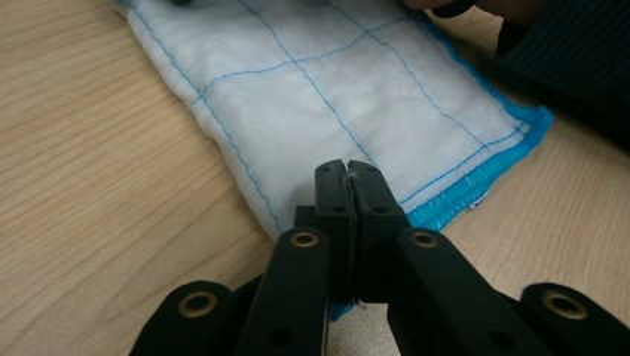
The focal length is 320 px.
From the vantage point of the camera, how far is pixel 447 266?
0.204 ft

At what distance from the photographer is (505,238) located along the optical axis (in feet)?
0.412

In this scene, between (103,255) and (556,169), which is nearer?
(103,255)

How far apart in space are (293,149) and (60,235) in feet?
0.253

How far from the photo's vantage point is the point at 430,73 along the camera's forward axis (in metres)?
0.162

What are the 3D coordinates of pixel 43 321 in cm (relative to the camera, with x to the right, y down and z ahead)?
(-7.3, 3.9, 8.6)

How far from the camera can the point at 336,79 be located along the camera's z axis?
0.466ft

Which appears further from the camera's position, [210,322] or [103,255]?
[103,255]

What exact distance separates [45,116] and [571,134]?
237mm

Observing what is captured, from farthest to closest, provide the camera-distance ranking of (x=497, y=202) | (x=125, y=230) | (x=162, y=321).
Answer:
(x=497, y=202) → (x=125, y=230) → (x=162, y=321)

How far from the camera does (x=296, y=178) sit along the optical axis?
10.2cm

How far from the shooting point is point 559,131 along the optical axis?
0.164 m

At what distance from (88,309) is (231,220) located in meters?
0.046

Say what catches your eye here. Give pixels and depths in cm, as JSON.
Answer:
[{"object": "cloth", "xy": [335, 89], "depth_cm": 13.8}, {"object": "dark sleeve", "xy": [571, 60], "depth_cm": 14.3}]

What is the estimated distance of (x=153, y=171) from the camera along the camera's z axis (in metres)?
0.115

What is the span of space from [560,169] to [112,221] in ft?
0.614

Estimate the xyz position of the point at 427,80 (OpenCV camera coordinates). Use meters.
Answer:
(0.055, -0.048, 0.159)

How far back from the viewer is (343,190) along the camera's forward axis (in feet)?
0.285
